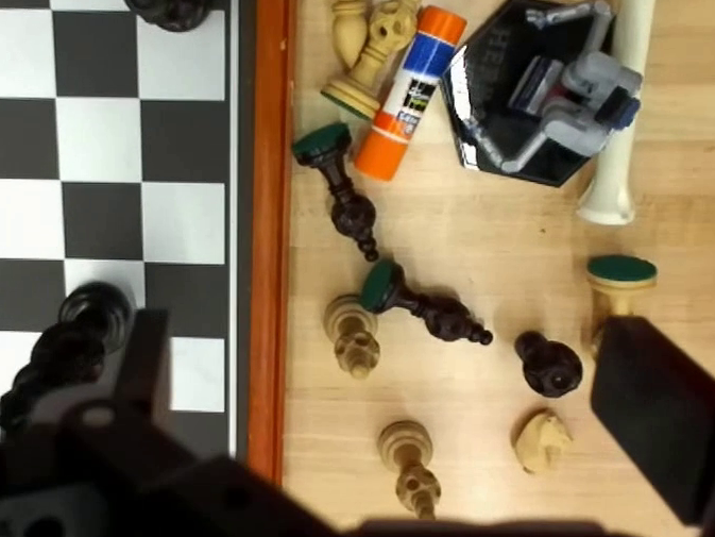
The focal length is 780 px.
Need the farther of point (x=278, y=466) and point (x=254, y=507) from the camera. -> Probably point (x=278, y=466).
Tell me the distance from the camera to point (x=62, y=213). (Unit: millimetres) -> Estimated at 363 mm.
Need the closer of point (x=24, y=523) and point (x=57, y=388) to the camera. -> Closer: point (x=24, y=523)
Tell me the distance from the camera to point (x=302, y=409). (Unit: millimetres) -> Roughly 413 mm.
Where along the depth axis is point (x=31, y=330), counting from the camera (millimetres)? -> 378 mm.
